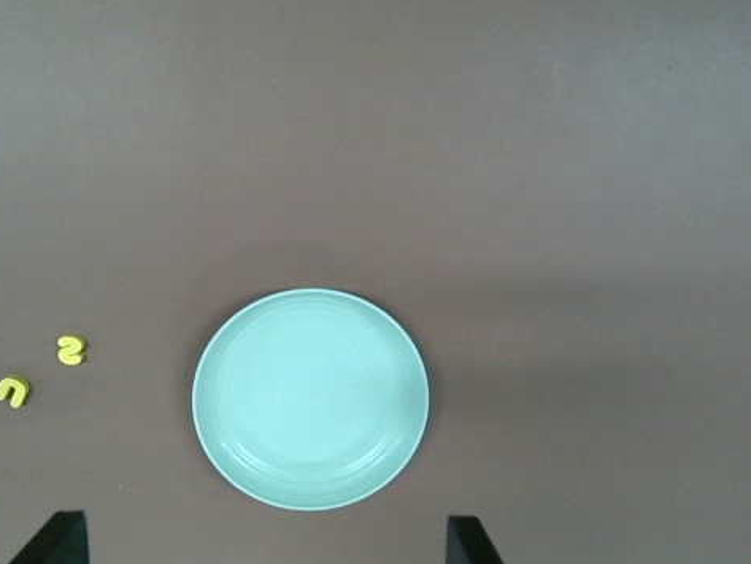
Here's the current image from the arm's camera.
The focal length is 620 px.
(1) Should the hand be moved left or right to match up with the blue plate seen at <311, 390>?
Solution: right
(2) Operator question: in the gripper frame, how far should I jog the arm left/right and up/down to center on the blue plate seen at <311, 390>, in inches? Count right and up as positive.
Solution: 0.5, -2.2
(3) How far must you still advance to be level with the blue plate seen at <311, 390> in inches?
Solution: 14.4
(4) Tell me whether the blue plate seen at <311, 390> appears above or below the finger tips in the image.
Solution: above
